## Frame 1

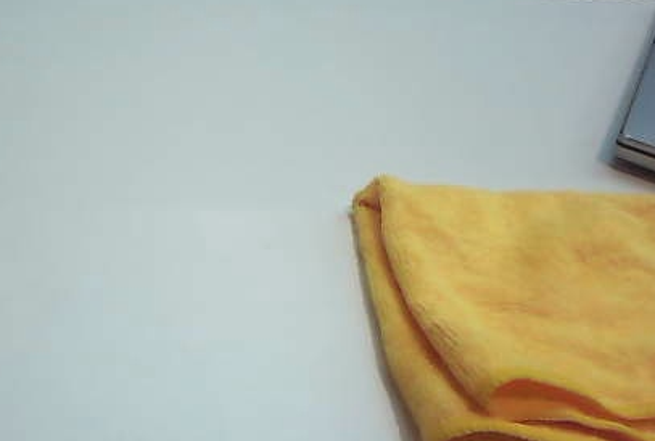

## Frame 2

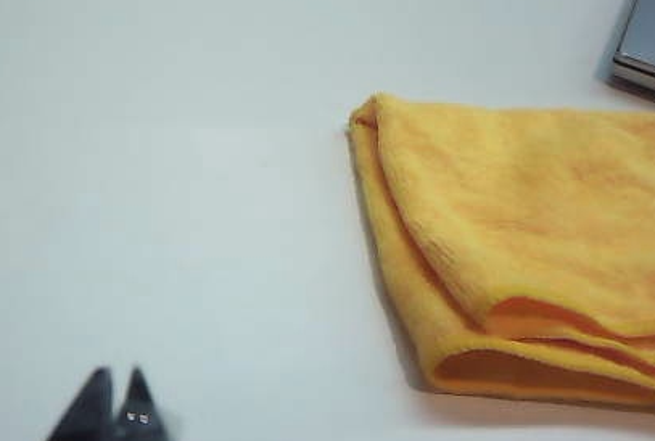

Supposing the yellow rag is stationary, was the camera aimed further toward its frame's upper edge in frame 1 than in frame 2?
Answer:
yes
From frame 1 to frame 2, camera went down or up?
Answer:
down
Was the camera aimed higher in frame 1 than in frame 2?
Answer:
yes
